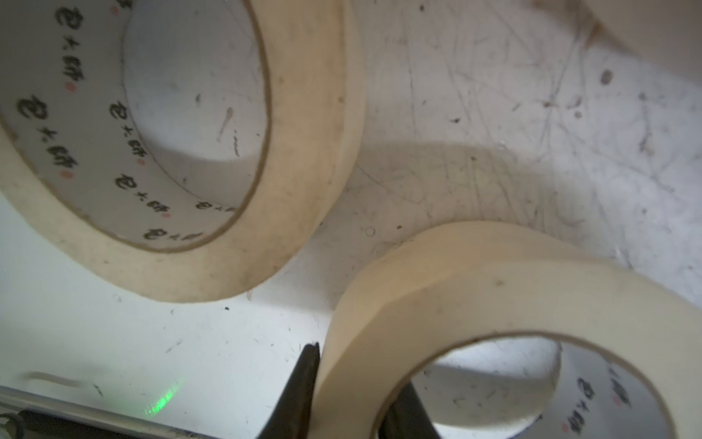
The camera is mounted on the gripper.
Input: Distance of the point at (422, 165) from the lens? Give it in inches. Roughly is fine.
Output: 3
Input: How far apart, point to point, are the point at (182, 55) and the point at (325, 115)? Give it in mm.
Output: 72
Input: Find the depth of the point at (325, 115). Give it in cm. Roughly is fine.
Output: 5
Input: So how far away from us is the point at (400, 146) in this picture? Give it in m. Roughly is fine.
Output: 0.08
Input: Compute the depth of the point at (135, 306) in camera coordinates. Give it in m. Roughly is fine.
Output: 0.13
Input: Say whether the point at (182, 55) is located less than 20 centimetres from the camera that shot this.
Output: Yes.
